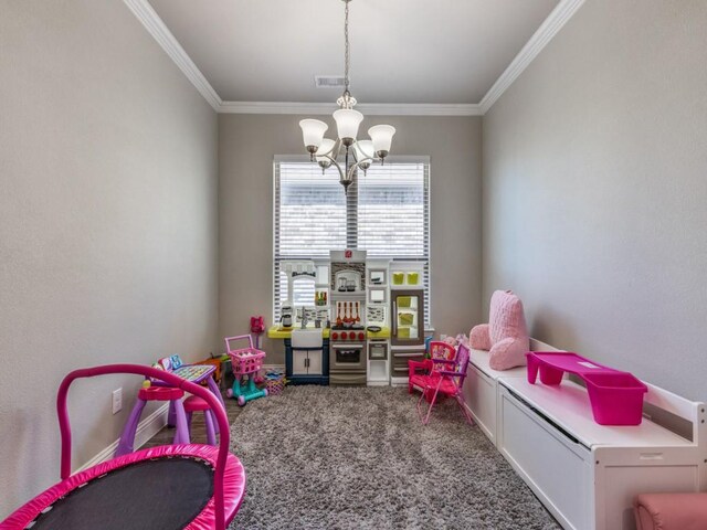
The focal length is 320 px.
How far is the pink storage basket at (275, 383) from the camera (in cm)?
326.8
